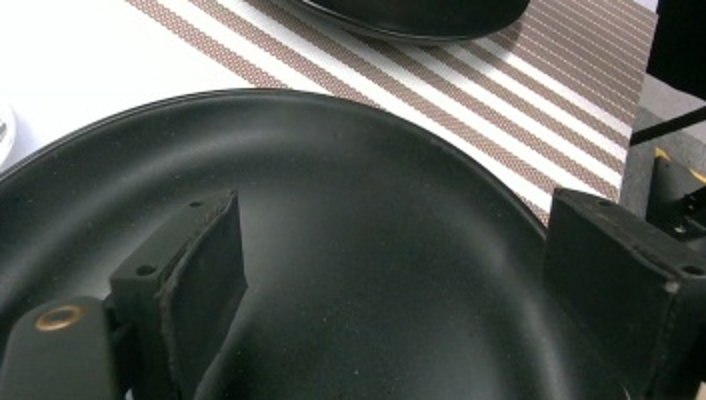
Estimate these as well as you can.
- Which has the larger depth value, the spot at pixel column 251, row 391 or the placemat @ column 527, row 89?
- the placemat @ column 527, row 89
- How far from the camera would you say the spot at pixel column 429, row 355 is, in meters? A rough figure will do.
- 0.15 meters
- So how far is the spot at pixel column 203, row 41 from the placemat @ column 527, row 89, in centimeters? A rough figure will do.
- 19 centimeters
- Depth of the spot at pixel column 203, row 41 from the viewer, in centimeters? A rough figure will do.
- 21 centimeters
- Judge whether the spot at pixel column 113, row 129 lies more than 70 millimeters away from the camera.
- yes
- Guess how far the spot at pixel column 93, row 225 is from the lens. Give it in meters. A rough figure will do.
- 0.13 meters
